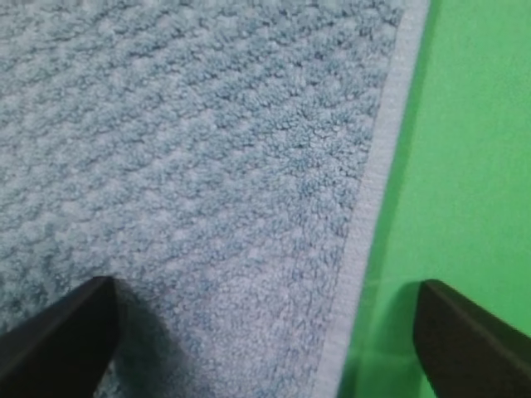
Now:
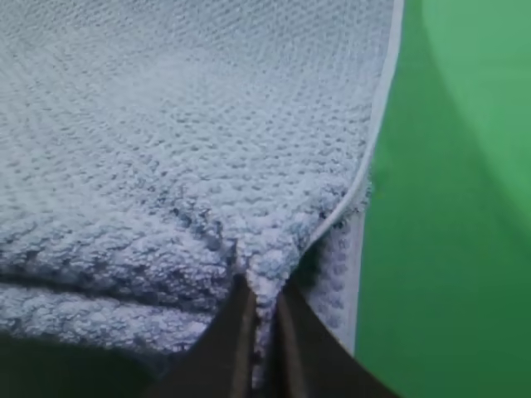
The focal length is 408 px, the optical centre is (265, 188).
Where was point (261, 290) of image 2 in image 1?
moved
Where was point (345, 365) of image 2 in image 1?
on the gripper
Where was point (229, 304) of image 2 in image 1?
on the gripper
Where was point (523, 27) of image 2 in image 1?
out of view
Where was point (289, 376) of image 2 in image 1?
on the gripper
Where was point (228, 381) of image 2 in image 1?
on the gripper
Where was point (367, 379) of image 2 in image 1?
on the gripper
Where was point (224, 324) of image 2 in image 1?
on the gripper
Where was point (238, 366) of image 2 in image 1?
on the gripper
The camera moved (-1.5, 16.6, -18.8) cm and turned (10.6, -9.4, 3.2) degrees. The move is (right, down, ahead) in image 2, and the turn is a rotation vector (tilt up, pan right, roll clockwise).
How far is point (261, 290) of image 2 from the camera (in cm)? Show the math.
In image 1: it moved, so can't triangulate
Depth by eye ≈ 10.4 cm
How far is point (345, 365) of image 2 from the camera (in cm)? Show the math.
In image 1: it moves with the camera, so can't triangulate
Depth by eye ≈ 7.4 cm
